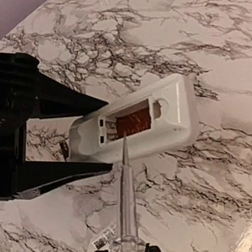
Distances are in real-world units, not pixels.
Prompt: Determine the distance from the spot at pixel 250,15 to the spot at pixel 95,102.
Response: Measured point to point, the spot at pixel 250,15 and the spot at pixel 95,102 are 374 mm apart.

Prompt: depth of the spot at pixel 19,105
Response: The camera sees the spot at pixel 19,105 at a depth of 135 mm.

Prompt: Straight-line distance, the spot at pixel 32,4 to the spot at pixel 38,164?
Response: Straight-line distance, the spot at pixel 32,4 to the spot at pixel 38,164: 710 mm.

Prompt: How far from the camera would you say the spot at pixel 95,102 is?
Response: The z-distance from the camera to the spot at pixel 95,102 is 243 mm.

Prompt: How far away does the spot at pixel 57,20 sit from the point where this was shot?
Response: The distance between the lens and the spot at pixel 57,20 is 634 mm.

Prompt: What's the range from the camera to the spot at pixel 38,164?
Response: The photo places the spot at pixel 38,164 at a depth of 204 mm.

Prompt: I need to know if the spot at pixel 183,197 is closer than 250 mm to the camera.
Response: no

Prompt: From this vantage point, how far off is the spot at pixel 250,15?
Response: Judging by eye, the spot at pixel 250,15 is 465 mm from the camera.

